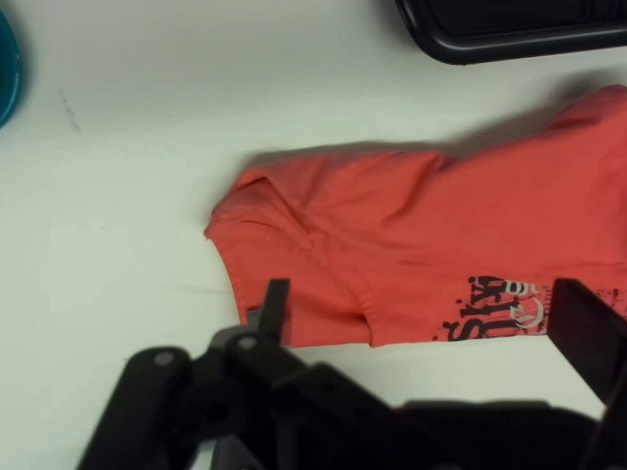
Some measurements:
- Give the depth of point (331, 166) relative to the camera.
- The picture puts point (331, 166) at a depth of 28.8 centimetres.
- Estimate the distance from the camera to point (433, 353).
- The picture puts point (433, 353) at a depth of 35.9 centimetres.
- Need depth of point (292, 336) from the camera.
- In camera coordinates, point (292, 336) has a depth of 32.8 centimetres.
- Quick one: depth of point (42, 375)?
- The distance from the camera to point (42, 375) is 34.2 centimetres.
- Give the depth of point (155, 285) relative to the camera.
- From where the picture was taken, point (155, 285) is about 32.5 centimetres away.
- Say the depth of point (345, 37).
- Point (345, 37) sits 28.1 centimetres from the camera.
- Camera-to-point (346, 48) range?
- Point (346, 48) has a depth from the camera of 28.3 centimetres.
